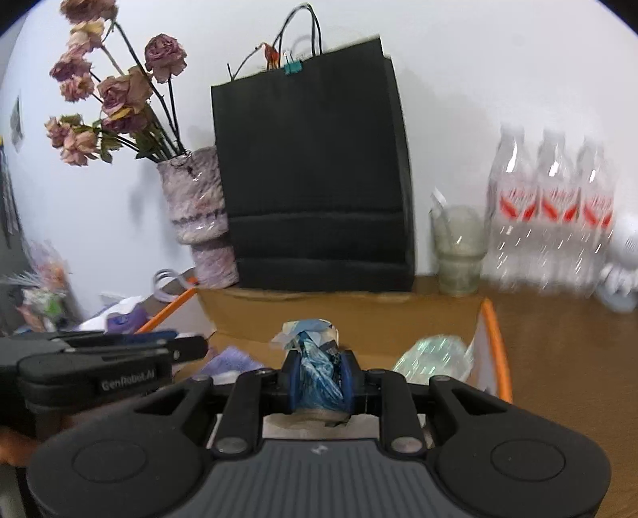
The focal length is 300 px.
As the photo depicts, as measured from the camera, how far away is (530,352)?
0.249 meters

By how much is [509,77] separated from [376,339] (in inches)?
15.34

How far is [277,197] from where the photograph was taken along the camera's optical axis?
1.259 ft

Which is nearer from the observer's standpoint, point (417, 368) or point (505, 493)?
point (505, 493)

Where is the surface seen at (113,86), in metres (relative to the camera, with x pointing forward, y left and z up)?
(0.276, 0.272, 0.240)

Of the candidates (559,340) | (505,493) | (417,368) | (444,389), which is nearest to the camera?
(505,493)

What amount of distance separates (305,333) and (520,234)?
33.8 centimetres

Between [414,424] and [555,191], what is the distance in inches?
14.76

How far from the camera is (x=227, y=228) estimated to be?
46.7cm

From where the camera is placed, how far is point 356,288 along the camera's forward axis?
38.2cm

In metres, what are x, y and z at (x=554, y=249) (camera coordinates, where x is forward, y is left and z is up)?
(0.316, -0.322, 0.023)

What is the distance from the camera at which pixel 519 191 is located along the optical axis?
11.93 inches

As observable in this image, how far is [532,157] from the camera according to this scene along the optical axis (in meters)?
0.304

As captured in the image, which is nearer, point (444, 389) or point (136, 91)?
point (444, 389)

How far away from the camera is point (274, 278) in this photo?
0.431 metres

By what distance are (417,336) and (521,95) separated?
35.3 cm

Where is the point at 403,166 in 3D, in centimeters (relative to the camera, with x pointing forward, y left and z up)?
(31.2, -9.3, 10.5)

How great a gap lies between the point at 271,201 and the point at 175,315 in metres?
0.191

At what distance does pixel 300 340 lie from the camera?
13.7 cm

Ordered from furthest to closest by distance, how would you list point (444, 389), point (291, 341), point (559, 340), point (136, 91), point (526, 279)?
1. point (526, 279)
2. point (136, 91)
3. point (559, 340)
4. point (291, 341)
5. point (444, 389)

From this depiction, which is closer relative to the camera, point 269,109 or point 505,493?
point 505,493

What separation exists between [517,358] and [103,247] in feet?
3.873

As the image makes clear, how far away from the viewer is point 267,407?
0.086 metres
